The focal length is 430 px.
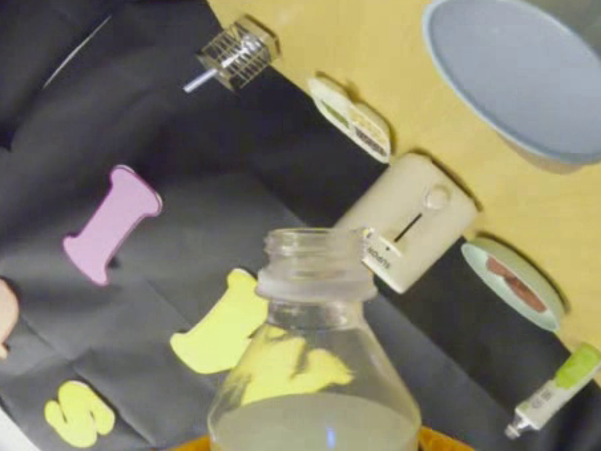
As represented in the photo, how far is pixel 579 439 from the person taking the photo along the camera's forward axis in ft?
2.235

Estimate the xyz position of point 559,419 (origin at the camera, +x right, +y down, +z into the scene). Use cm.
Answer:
(55.5, 46.7, 70.3)

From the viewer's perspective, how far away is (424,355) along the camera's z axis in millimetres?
779

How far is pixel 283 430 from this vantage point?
0.089 meters

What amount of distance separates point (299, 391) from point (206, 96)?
0.869m

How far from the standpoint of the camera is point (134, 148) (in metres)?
0.892

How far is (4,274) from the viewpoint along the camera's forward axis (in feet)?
3.140

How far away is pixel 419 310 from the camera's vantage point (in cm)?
78.5

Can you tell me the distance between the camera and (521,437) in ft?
2.364

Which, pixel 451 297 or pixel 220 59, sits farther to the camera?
pixel 451 297

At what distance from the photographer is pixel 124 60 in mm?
891

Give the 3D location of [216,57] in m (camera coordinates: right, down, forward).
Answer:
(-0.129, -0.293, 0.597)

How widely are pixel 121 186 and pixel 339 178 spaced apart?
48.0 cm

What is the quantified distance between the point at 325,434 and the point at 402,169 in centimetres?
46.3

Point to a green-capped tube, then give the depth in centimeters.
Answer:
[555, 390], 50.7 centimeters

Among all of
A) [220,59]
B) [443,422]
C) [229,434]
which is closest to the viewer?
[229,434]

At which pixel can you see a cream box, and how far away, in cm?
(415, 220), 50.9 cm

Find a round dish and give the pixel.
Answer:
[515,284]

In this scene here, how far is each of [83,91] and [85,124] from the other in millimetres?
104

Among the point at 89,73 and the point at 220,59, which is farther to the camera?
the point at 89,73
